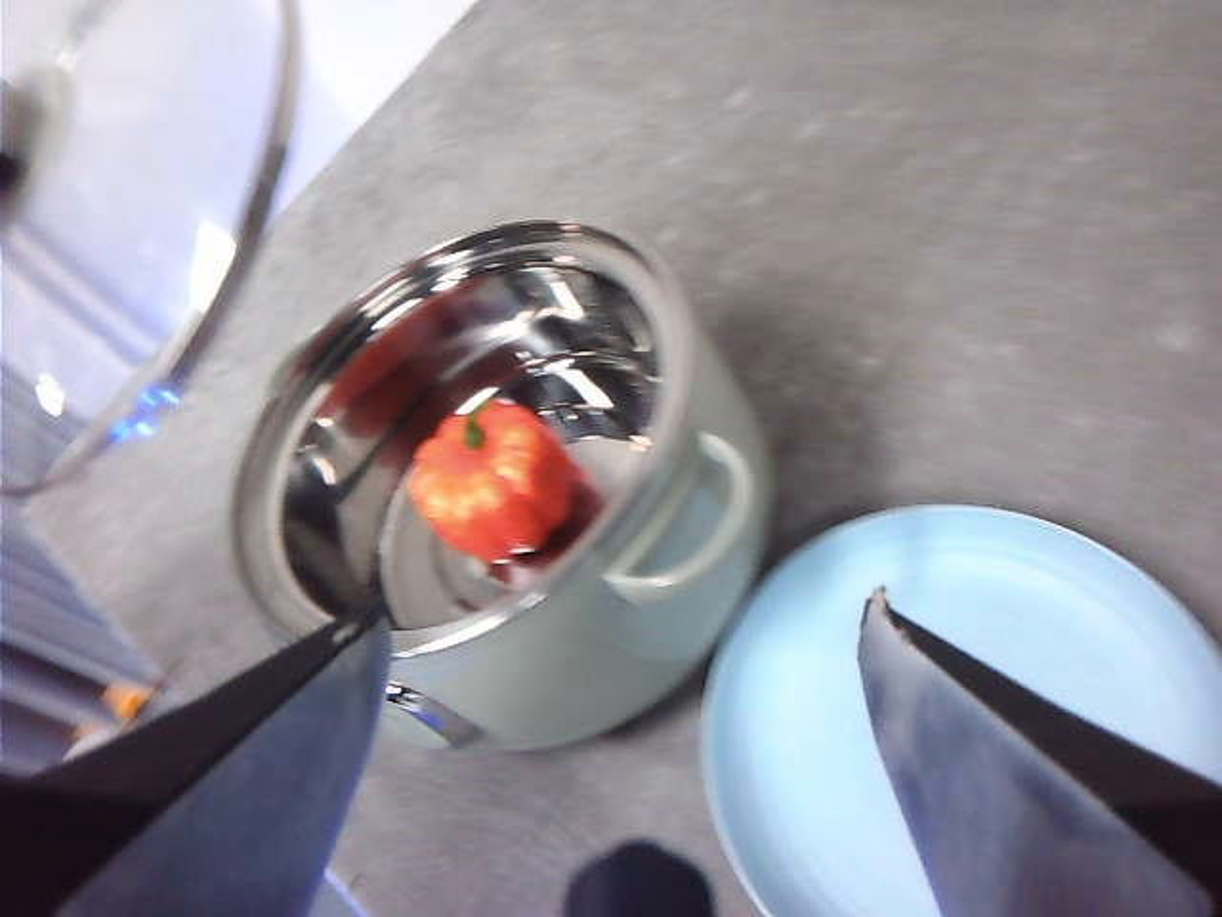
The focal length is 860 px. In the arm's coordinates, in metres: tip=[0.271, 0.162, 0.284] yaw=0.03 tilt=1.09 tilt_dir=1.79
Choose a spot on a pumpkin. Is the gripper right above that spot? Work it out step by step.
Pumpkin: at (493, 480)
Spot straight below the gripper: below the image
Gap right in the image ≈ -0.125 m
Gap up in the image ≈ 0.180 m
Image right, in the arm's axes = (cos(yaw), sin(yaw)) = (cos(0.03), sin(0.03)) = (1.000, 0.030)
Image up, in the arm's axes = (-sin(yaw), cos(yaw)) = (-0.030, 1.000)
Move = gap right × image right + gap up × image up = -0.125 × (1.000, 0.030) + 0.180 × (-0.030, 1.000) = (-0.130, 0.176) m
Target = tip + move = (0.271, 0.162) + (-0.130, 0.176) = (0.141, 0.338) m
Length of the move = √((-0.130)² + 0.176²) = 0.219 m
Lined up (within 0.02 m)? 0.219 ≥ 0.02, so no
